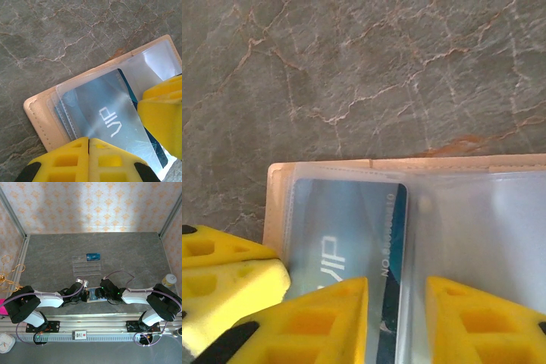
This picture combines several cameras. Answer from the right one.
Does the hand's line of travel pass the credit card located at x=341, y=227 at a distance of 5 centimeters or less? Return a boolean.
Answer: True
